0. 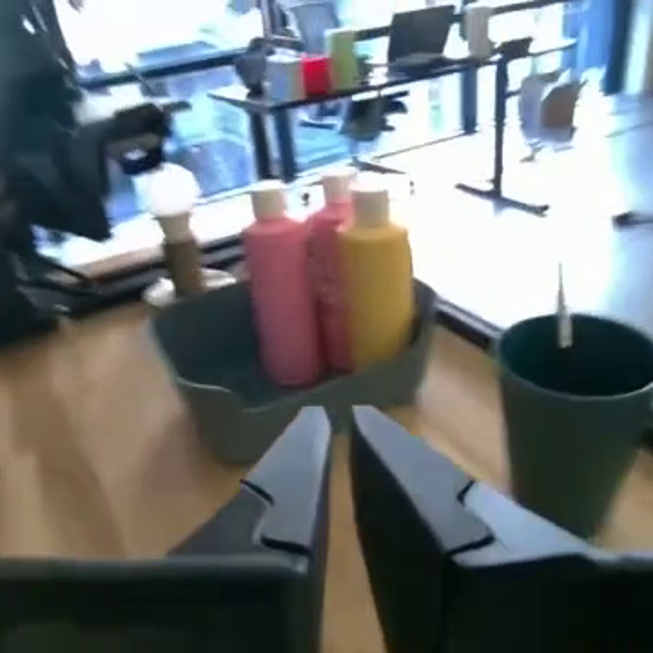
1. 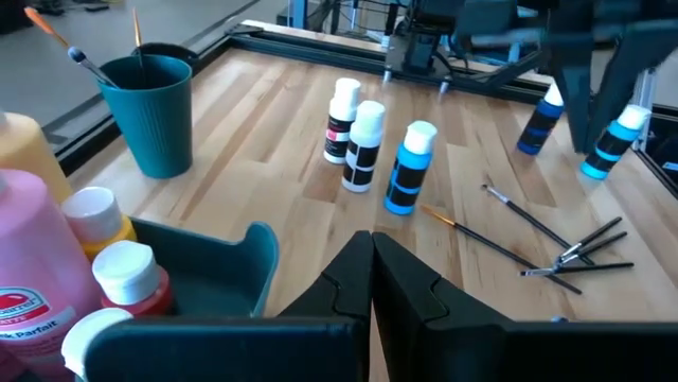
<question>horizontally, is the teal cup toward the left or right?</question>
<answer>left</answer>
